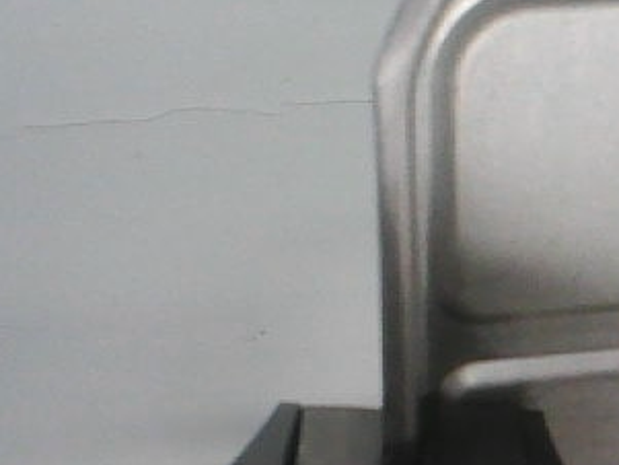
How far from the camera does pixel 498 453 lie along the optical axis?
0.341ft

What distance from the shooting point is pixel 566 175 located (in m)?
0.12

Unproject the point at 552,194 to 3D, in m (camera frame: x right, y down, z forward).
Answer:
(0.028, -0.004, 0.116)

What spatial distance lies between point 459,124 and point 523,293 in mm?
23

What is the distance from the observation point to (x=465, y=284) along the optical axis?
0.12m

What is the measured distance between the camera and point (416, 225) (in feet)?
0.36

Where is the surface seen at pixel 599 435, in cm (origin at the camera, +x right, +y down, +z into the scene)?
(3.9, 2.7, 13.4)

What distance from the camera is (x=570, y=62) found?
0.364ft

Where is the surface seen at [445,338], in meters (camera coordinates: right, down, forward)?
(0.016, 0.013, 0.119)

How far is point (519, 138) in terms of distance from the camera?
0.11 metres

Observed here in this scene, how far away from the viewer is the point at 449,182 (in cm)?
11.3

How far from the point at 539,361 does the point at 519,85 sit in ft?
0.10

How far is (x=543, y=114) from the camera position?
0.11 metres

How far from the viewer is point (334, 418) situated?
4.63 inches
